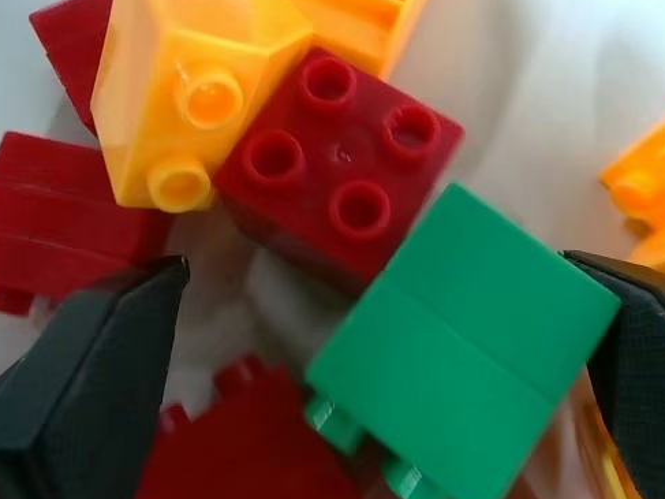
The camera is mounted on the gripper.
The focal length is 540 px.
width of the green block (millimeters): 33
